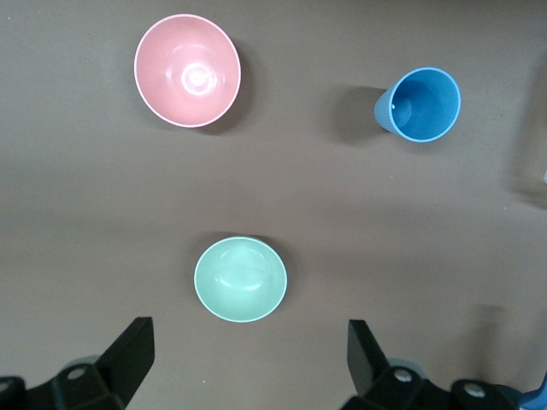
Relative to where the gripper currently aims, the bowl seen at <186, 59> lies 10.8 centimetres left and 22.6 centimetres up.
Ignoring sideways offset, the bowl seen at <186, 59> is ahead of the fingertips along the gripper's axis by 31.6 centimetres.
